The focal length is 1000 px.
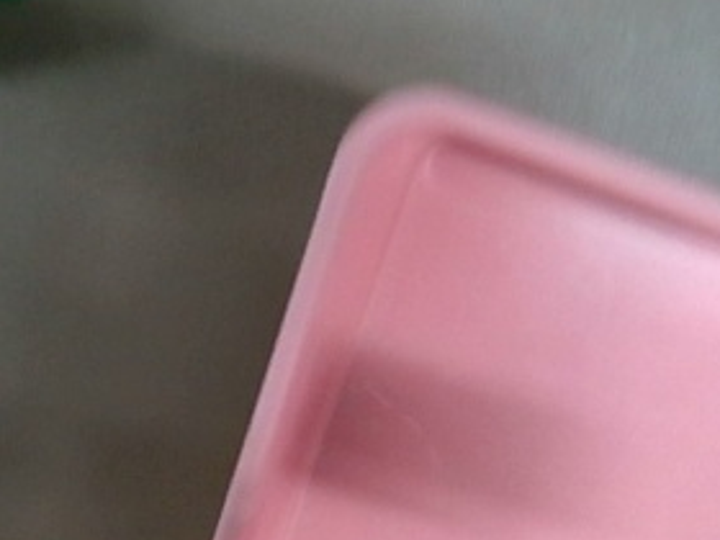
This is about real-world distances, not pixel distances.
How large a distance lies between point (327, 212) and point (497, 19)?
105mm

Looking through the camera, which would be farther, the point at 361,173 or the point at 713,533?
the point at 713,533

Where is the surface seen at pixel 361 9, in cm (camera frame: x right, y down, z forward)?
(0.0, -6.1, 24.5)

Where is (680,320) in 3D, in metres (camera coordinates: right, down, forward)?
(0.080, 0.013, 0.248)

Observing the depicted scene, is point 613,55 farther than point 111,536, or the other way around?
point 111,536

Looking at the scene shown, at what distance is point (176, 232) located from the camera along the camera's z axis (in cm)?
26.0

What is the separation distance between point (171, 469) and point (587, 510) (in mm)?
114

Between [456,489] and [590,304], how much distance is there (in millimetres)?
61

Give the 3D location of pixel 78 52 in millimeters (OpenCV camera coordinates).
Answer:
(-69, -53, 254)

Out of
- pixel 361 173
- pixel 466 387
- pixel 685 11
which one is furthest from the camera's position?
pixel 466 387

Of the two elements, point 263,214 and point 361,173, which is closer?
point 361,173

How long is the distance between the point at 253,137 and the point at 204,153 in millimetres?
13

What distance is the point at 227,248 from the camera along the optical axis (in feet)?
0.849

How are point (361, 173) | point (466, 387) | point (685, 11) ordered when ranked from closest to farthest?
point (361, 173), point (685, 11), point (466, 387)

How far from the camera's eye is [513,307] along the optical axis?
9.95 inches

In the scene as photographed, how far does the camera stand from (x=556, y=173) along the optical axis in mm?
244

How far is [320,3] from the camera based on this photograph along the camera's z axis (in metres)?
0.246

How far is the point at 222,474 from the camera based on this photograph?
27.0 cm

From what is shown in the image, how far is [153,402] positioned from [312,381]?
5.5 cm

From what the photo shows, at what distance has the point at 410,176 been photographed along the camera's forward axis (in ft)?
0.814

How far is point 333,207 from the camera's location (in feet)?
0.510

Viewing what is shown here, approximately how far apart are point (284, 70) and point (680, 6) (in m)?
0.094

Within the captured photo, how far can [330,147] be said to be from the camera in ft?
0.825
